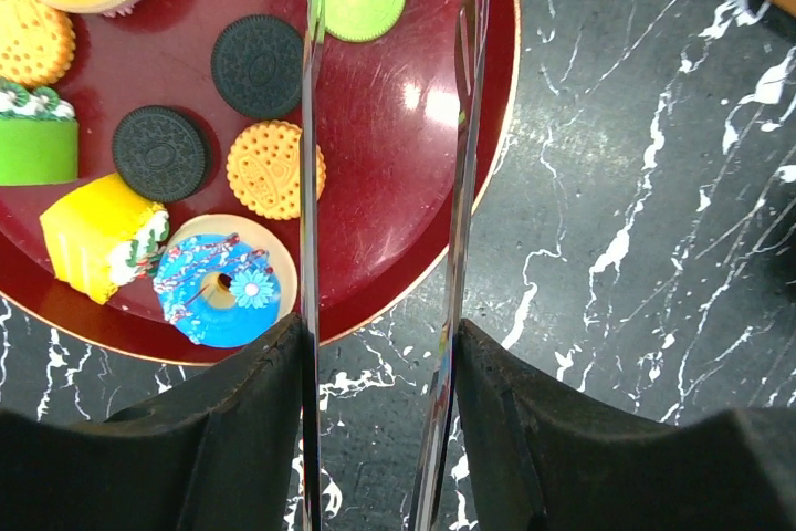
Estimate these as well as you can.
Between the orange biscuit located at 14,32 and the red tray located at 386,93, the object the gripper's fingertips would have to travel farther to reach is the orange biscuit.
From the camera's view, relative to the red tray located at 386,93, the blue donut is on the left.
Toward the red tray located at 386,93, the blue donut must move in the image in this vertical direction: up.
